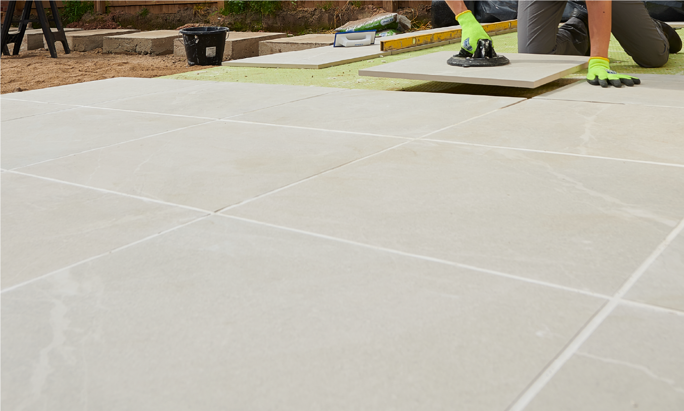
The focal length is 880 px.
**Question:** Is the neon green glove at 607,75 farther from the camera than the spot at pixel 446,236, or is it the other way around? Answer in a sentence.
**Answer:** The neon green glove at 607,75 is more distant.

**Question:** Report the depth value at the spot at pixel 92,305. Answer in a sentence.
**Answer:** It's about 2.18 m away.

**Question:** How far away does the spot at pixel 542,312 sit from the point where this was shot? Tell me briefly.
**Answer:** 2.12 m.

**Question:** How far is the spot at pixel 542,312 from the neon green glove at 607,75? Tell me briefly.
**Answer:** Around 1.59 m.

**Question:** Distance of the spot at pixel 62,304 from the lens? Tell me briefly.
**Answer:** Roughly 2.19 m.

